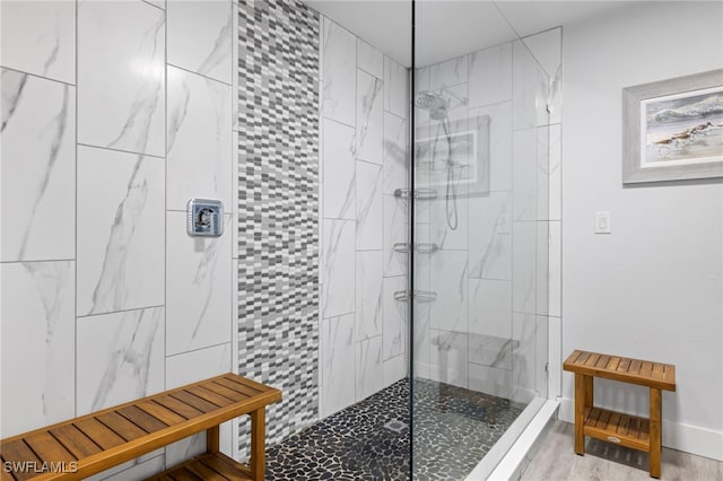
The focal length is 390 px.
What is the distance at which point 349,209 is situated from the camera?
2623mm

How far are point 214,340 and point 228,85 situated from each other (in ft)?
3.96

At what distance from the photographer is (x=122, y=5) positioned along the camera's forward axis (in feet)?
4.87

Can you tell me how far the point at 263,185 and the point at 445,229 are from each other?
1010 millimetres

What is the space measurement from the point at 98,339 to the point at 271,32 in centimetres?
168

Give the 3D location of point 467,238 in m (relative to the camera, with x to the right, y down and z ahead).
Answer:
(0.45, -0.01, 1.67)

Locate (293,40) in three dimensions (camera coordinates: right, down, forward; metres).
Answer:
(-0.39, -1.13, 2.21)

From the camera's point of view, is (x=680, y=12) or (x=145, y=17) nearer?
(x=145, y=17)

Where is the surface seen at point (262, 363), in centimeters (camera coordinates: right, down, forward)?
(-52, 64, 206)

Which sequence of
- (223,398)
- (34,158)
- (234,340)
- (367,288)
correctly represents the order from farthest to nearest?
1. (367,288)
2. (234,340)
3. (223,398)
4. (34,158)

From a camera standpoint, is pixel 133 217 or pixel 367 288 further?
pixel 367 288

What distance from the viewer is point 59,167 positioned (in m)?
1.34

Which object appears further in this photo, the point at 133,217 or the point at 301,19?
the point at 301,19

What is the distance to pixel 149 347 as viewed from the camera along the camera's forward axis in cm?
158

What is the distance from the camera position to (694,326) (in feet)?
6.90

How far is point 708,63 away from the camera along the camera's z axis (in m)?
2.06

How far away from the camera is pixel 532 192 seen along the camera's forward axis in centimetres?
233

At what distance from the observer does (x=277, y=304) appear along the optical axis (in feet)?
6.99

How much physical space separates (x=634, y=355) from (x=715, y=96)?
146 centimetres

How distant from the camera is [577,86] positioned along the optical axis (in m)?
2.45

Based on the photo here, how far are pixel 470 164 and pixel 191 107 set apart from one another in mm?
1239

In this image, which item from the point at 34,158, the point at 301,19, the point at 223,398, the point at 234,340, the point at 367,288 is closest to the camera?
the point at 34,158

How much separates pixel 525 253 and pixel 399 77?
172 centimetres
